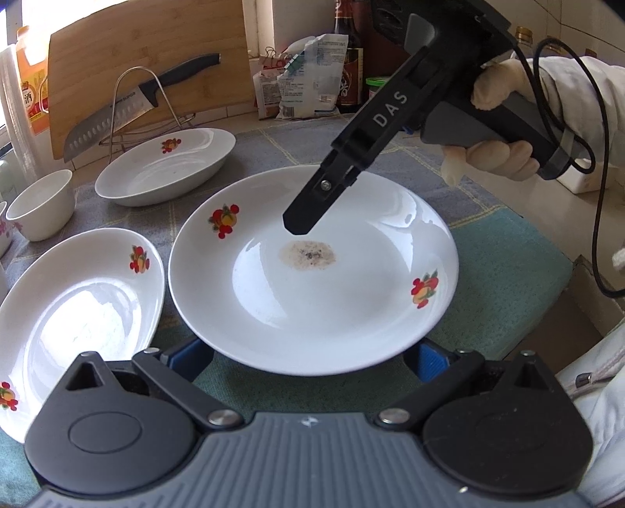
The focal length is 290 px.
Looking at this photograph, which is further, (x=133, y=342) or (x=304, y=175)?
(x=304, y=175)

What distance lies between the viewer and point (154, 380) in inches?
2.89

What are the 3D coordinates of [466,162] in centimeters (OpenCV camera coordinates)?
(10.7, -6.7, 17.1)

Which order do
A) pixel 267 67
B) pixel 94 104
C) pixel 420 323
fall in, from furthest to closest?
pixel 267 67, pixel 94 104, pixel 420 323

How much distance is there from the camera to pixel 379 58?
434mm

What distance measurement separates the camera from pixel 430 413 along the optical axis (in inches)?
2.45

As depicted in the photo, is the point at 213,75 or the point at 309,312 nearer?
the point at 309,312

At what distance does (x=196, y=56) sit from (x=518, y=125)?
16.97 inches

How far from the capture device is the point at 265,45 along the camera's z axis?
485 millimetres

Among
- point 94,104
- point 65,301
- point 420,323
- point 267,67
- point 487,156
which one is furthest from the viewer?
point 267,67

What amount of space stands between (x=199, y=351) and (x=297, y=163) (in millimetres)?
272

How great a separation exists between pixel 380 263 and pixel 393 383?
0.081 metres

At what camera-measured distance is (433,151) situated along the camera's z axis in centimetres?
36.6

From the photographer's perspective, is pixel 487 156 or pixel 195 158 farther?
pixel 195 158

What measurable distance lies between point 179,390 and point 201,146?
0.367 meters

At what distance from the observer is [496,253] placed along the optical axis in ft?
0.741

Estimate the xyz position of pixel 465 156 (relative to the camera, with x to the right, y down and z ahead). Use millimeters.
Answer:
(104, -70, 168)

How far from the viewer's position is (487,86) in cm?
12.4

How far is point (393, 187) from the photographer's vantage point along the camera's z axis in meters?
0.213

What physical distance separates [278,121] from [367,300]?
1.323 ft

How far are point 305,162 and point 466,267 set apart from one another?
0.726ft

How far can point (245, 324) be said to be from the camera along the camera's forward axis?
15.9cm

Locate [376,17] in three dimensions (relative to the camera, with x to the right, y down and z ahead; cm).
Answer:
(5.1, -18.6, 16.2)
